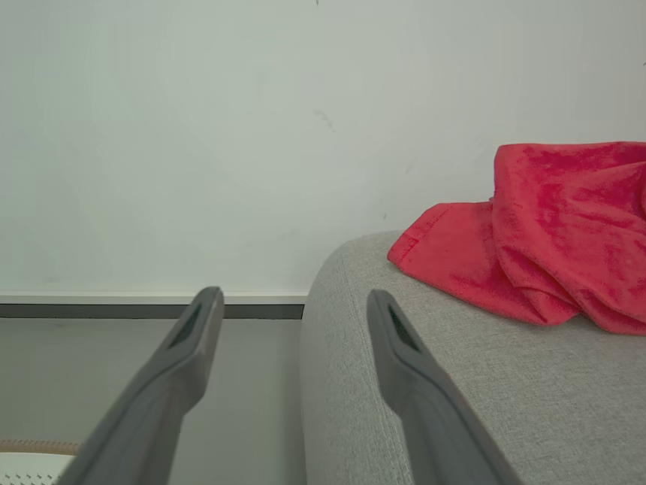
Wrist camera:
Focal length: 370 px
If I drew a straight line from pixel (587, 442) to pixel (15, 93), how long would it be, in mm? No need to be exact. -> About 824 millimeters apart.
Pixel (642, 111) further away than pixel (453, 431)? -> Yes
Of the two, pixel (587, 442) and pixel (454, 260), which is closest to the camera? -> Pixel (587, 442) is closer.
Is pixel (430, 244) nearer to the point the photo was taken from than pixel (15, 93)? -> Yes
What distance separates pixel (479, 243) from the camera, in mm? No need to be exact. -> 327 millimeters from the camera.
